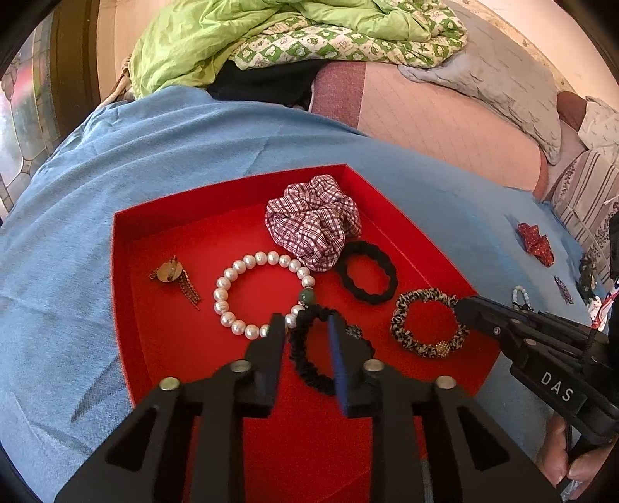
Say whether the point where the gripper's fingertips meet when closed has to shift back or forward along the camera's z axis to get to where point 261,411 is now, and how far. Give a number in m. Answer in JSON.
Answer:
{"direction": "back", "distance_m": 0.067}

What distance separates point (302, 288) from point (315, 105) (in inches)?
18.54

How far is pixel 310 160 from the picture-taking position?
0.308 meters

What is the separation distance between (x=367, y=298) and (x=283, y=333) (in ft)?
0.285

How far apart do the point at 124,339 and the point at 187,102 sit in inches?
18.20

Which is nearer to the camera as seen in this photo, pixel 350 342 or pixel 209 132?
pixel 350 342

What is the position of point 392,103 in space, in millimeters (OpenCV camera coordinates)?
(182, -337, 412)

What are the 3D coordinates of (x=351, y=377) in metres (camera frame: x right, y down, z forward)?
(0.015, 0.041, 0.074)

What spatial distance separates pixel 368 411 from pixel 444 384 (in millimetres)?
27

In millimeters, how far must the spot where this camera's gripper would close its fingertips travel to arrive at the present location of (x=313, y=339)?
24

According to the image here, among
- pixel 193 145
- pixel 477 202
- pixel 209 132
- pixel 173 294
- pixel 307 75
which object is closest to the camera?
pixel 173 294

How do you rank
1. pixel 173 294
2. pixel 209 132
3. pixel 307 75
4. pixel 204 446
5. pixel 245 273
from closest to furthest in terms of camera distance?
pixel 204 446 → pixel 173 294 → pixel 245 273 → pixel 209 132 → pixel 307 75

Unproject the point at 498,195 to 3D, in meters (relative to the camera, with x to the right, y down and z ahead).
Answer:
(0.445, -0.147, 0.409)

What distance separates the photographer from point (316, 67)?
40.4 cm

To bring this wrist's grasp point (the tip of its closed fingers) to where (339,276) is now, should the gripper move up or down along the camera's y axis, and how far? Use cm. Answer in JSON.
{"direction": "up", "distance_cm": 2.1}

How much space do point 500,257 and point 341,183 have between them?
245 millimetres

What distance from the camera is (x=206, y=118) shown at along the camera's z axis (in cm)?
30.6

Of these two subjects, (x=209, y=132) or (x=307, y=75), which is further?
(x=307, y=75)

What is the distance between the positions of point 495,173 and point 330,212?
0.619 meters

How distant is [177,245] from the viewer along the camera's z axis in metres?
0.173

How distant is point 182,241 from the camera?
0.579 feet

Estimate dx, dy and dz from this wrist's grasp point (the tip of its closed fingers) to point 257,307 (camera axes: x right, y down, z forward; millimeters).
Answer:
(-34, -2, 25)

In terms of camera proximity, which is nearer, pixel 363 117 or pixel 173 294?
pixel 173 294

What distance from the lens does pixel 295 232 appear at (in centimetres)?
17.5

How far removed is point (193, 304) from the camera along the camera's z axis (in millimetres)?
146

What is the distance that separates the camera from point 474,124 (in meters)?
0.415

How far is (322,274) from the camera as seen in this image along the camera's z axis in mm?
182
